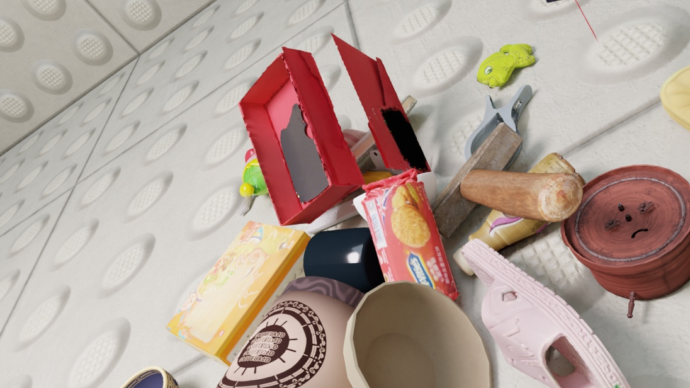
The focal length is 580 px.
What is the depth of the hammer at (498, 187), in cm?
59.5
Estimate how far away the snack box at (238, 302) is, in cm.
80.6
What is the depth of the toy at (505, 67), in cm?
89.7
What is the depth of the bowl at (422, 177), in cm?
76.2
